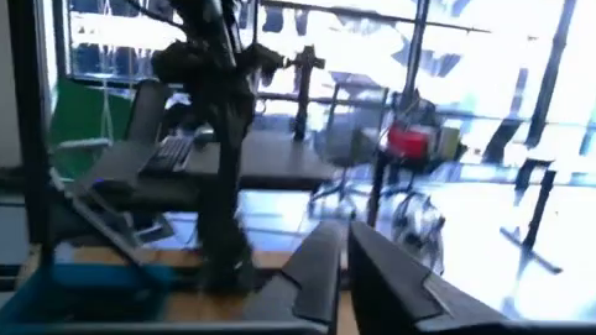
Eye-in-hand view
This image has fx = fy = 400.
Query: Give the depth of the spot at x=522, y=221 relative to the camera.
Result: about 383.9 centimeters
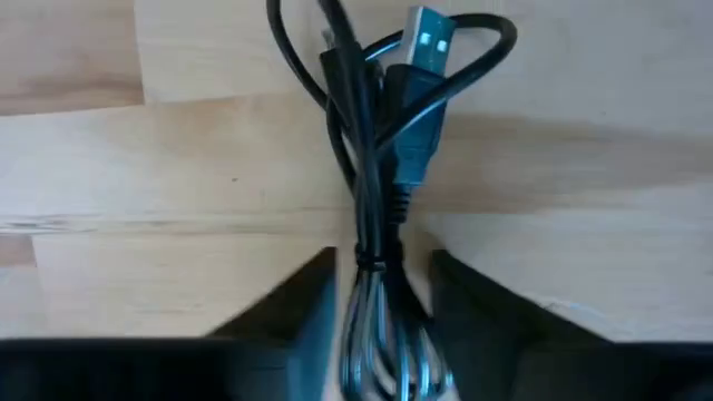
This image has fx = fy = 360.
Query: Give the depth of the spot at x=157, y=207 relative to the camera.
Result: about 11.7 centimeters
